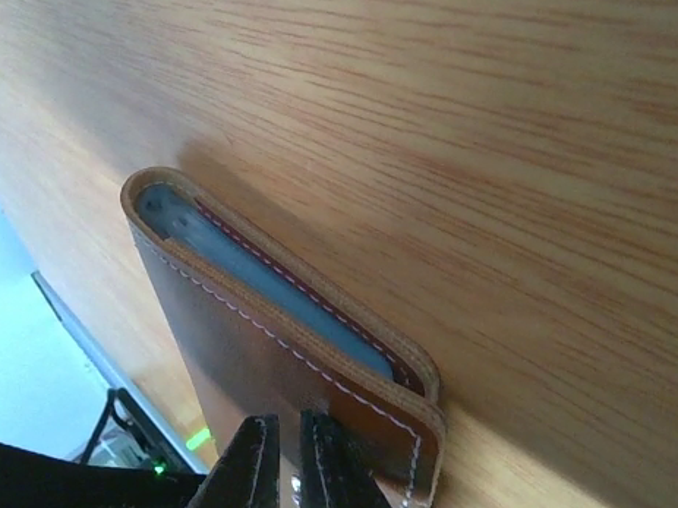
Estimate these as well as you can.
Question: The point at (233, 243) further away than the point at (451, 352)?
Answer: yes

Question: Which of the point at (68, 107) and the point at (595, 401) is at the front, depth-wise?
Answer: point at (595, 401)

Question: What distance separates the point at (609, 479) from the camera? (in mm)
Answer: 70

Question: What's the depth of the point at (340, 139) in this frame? (in mm)
Answer: 71

Question: For this image, determine the depth of the point at (410, 262). (in mm)
Answer: 75

Question: Next, the distance between the point at (451, 352) and the point at (233, 243). (in mm)
Answer: 44

Question: How far apart are the point at (595, 401) and the point at (340, 139) in real space, point to point? (in mm)
Answer: 41

